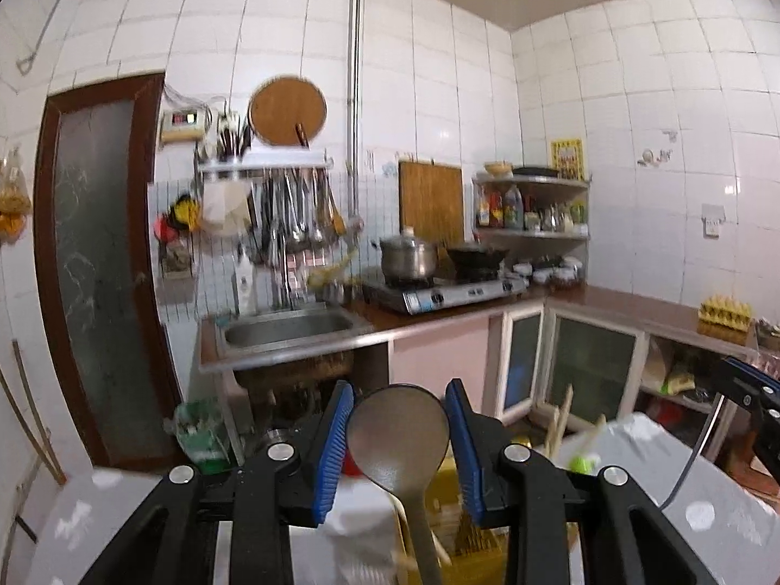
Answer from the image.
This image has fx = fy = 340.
The true width of the pot is 10 in.
The camera's distance to the metal spoon comes out to 4 in.
Checking the yellow slotted utensil holder against the pot, the one with less depth is the yellow slotted utensil holder.
The 3D distance between the sink at (x=289, y=332) and the pot at (x=406, y=258) comes to 21 in.
